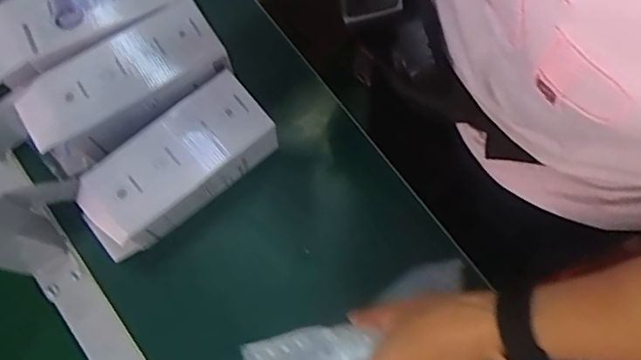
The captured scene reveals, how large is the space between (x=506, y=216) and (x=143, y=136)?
1.253ft

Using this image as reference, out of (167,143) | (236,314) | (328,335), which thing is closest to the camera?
(328,335)

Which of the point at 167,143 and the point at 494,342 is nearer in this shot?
the point at 494,342

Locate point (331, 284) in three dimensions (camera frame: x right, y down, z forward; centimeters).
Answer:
(1.2, 11.9, 64.7)

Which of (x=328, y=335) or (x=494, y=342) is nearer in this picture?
(x=494, y=342)

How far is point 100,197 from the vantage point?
1.610 ft

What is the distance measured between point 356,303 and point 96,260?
0.941 feet

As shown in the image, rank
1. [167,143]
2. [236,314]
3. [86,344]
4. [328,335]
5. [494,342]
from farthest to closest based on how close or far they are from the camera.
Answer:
[236,314] > [86,344] > [167,143] > [328,335] > [494,342]

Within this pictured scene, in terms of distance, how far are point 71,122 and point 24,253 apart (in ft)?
0.406

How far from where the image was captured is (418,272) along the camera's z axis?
19.61 inches

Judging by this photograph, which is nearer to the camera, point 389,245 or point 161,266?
point 161,266

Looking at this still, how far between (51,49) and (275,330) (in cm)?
37.1

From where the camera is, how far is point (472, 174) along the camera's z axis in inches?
24.90

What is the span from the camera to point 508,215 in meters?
0.610

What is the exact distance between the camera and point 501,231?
1.984 feet

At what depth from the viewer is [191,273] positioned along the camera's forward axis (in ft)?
1.955

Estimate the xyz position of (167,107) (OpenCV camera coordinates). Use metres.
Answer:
(-0.139, -0.066, 0.513)

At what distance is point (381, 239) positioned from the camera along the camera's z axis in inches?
25.48

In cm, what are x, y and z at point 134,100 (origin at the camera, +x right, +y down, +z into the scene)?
(-16.8, -7.2, 51.3)

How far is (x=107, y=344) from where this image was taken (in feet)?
1.869

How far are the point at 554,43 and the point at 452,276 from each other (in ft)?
1.063

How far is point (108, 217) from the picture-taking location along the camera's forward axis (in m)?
0.489

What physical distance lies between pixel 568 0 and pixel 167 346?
0.540 m
